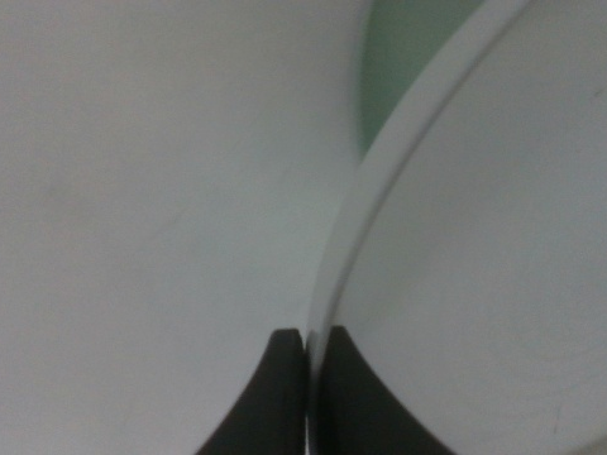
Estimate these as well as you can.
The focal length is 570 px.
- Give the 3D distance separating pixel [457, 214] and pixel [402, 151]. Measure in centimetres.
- about 2.2 centimeters
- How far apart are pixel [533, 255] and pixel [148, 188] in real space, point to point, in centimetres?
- about 13.1 centimeters
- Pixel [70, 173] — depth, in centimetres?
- about 19.8 centimeters
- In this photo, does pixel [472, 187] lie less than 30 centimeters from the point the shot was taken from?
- yes
